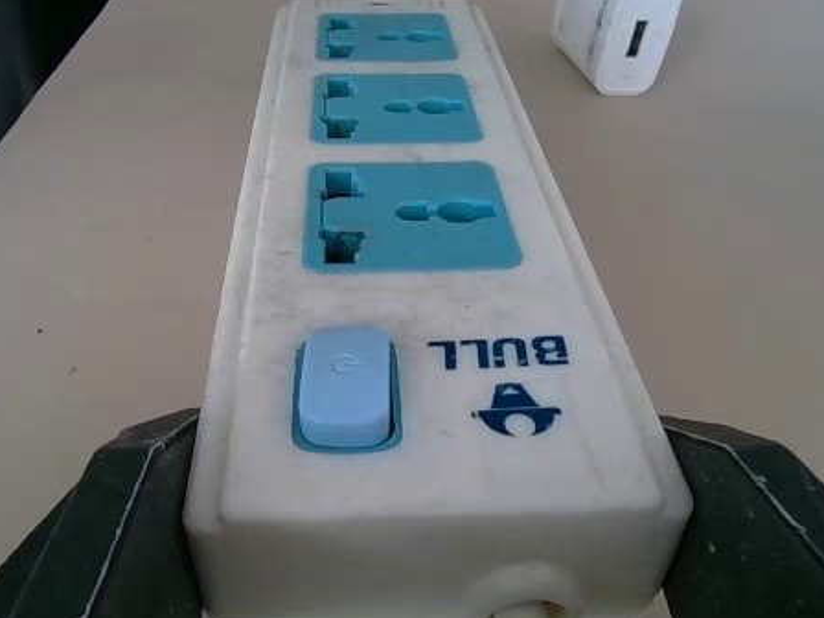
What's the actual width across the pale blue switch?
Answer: 1.1 centimeters
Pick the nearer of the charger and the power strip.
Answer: the power strip
